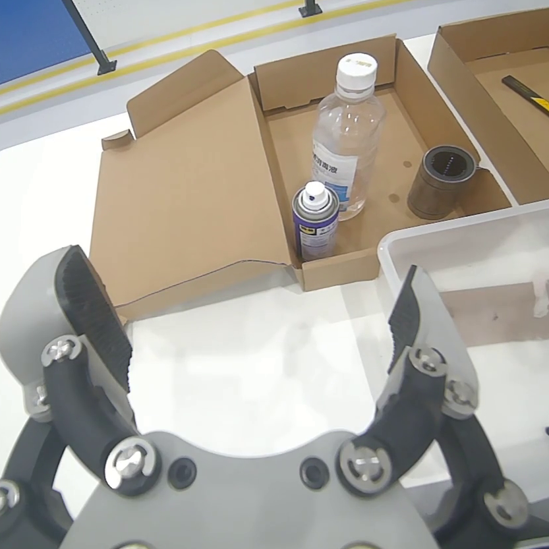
### From the camera's point of view, which is nearer: the black cylinder at 449,167 or the spray can at 314,203?
The spray can.

### The black cylinder at 449,167 less wide than 8 centimeters?
Yes.

### Okay, and how long is the black cylinder at 449,167?
8 centimeters.

### Between the spray can at 314,203 and the black cylinder at 449,167, what's the distance?
17 centimeters.

